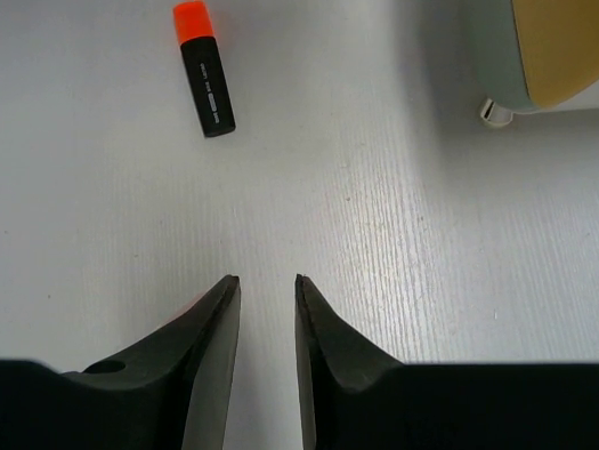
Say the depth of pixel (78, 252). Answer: approximately 31.9 centimetres
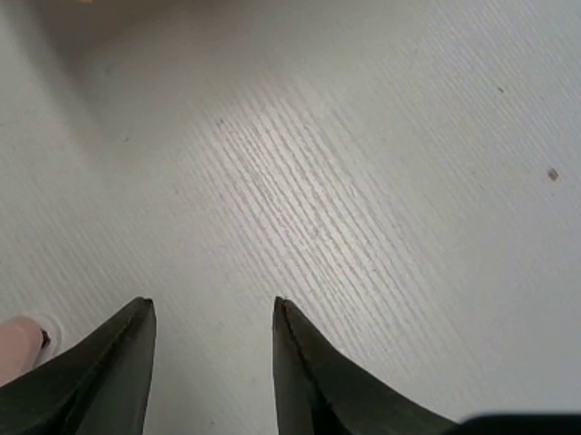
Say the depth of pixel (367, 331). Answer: approximately 31.7 centimetres
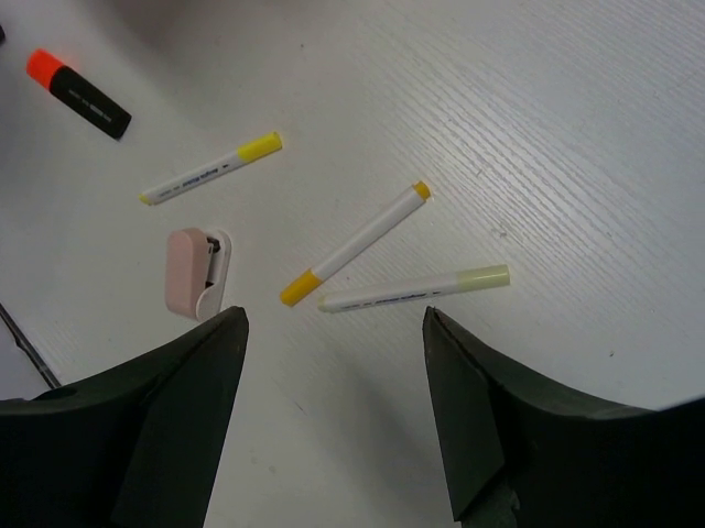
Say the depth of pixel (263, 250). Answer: approximately 30.7 centimetres
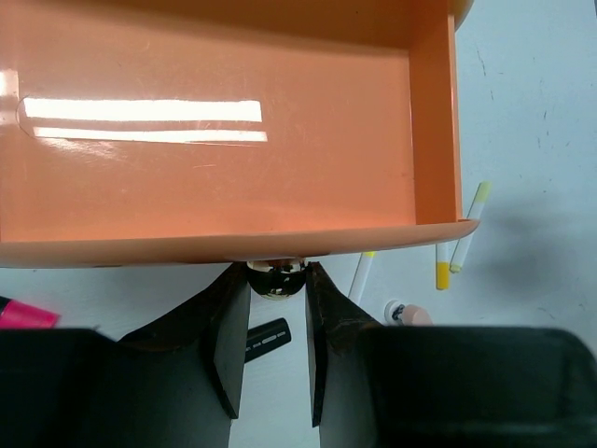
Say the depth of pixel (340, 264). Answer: approximately 37.4 centimetres
